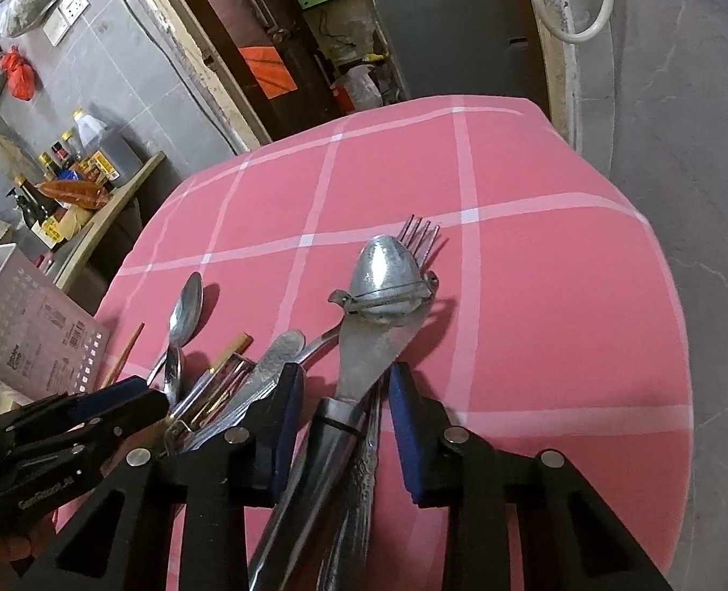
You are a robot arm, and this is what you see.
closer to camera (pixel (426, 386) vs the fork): Pixel (426, 386)
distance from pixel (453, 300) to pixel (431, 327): 1.5 centimetres
